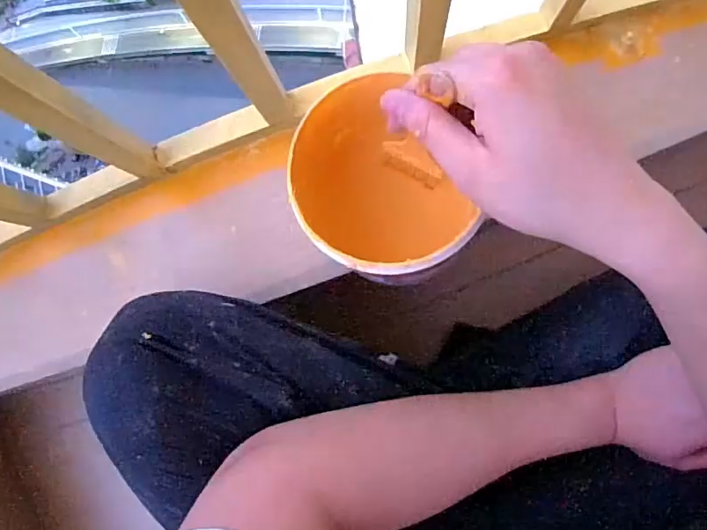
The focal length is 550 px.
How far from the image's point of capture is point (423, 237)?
0.370m

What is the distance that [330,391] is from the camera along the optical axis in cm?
36.5

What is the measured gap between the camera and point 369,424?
1.065ft

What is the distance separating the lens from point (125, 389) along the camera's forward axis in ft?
1.052

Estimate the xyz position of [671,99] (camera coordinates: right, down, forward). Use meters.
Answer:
(0.280, -0.142, 0.405)

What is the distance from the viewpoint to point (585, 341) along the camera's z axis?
0.444 metres

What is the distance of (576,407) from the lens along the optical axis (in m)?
0.355

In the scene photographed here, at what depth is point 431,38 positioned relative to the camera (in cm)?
34.0

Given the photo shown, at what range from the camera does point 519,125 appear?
0.700ft

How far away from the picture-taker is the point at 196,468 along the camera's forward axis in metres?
0.320

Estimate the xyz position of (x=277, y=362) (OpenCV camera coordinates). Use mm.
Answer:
(-52, 65, 357)

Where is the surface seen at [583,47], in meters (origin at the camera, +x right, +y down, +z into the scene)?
(0.197, -0.186, 0.413)
